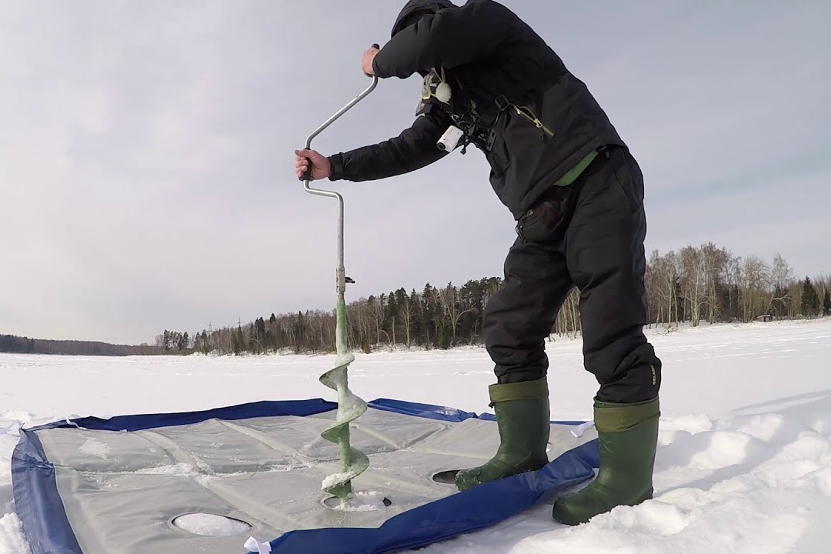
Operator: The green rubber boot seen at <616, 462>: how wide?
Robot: 0.14 m
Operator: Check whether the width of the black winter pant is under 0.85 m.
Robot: yes
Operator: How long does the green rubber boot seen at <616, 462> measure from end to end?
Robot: 0.35 m
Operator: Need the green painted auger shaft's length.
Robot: 1.20 m
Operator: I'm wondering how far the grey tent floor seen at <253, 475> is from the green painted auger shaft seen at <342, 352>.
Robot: 0.57 m
